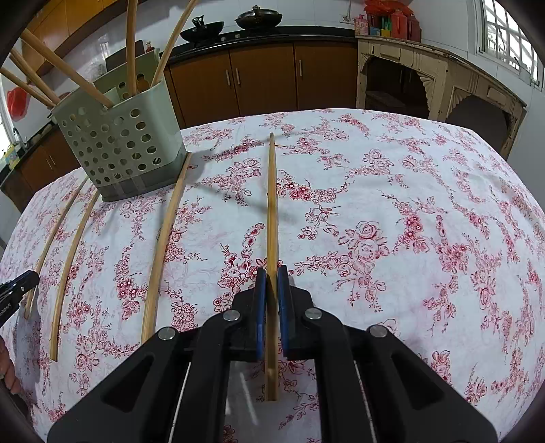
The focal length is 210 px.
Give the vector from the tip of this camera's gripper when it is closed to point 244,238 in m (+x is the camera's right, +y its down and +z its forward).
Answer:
(-0.021, -0.024, 0.026)

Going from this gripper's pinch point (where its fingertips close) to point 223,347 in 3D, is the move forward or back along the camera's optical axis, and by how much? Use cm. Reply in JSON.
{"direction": "back", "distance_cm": 7.2}

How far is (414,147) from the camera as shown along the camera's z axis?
23.0 cm

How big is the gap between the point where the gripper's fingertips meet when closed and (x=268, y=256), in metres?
0.017

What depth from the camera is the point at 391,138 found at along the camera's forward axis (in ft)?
0.799

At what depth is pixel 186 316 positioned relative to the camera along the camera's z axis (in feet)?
0.386

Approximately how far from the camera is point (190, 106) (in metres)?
1.146

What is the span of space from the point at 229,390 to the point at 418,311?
12.4cm

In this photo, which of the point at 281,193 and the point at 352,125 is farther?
the point at 352,125

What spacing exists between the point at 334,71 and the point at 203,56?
31.97 inches

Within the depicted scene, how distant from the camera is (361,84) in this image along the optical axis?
103.4cm

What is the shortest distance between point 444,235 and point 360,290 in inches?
3.92

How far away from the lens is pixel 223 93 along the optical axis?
112.2 centimetres

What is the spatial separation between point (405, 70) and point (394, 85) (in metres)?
0.158

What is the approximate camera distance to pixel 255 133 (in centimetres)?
26.4

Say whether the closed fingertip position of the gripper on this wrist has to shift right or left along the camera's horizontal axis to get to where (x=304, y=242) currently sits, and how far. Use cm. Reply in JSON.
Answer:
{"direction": "right", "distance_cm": 2.2}

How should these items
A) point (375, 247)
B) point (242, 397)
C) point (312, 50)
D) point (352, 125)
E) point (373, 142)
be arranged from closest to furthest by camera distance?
1. point (242, 397)
2. point (375, 247)
3. point (373, 142)
4. point (352, 125)
5. point (312, 50)

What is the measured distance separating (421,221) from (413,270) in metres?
0.053

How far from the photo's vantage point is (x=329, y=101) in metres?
1.210

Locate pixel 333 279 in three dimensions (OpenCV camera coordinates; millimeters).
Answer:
(39, 37, 127)

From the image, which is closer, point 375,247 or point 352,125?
point 375,247

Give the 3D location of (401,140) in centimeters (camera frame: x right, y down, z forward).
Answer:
(18.2, -11.4, 24.1)

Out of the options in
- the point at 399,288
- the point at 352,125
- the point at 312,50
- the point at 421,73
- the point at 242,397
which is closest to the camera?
the point at 242,397

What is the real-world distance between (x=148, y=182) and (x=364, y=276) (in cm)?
22.5

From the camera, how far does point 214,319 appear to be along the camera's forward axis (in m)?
0.071

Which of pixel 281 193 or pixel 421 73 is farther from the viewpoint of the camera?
pixel 421 73

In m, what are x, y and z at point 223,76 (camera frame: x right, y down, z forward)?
(-0.295, -0.879, 1.033)
